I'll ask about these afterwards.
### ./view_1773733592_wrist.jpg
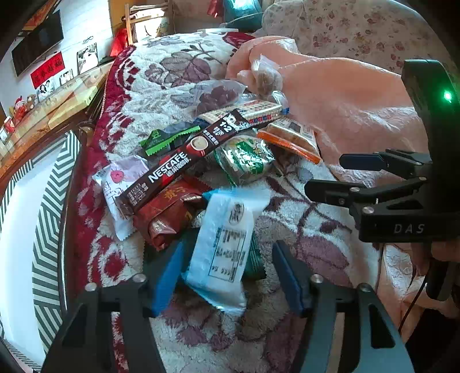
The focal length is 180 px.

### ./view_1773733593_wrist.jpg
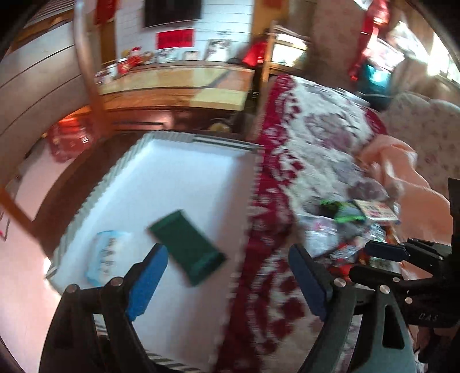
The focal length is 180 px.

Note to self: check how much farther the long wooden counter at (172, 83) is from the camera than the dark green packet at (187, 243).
0.44 m
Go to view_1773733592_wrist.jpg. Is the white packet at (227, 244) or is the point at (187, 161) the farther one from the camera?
the point at (187, 161)
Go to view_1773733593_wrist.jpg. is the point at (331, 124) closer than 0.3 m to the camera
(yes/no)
no
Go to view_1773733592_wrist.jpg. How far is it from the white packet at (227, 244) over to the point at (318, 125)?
0.24 m
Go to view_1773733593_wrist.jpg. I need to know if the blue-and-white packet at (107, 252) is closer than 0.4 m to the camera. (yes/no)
yes
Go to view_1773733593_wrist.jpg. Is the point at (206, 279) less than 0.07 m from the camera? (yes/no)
no
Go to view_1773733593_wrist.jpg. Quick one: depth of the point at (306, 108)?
0.44 m
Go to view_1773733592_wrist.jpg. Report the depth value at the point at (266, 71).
0.21 m
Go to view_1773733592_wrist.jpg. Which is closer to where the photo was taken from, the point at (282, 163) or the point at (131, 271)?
the point at (131, 271)
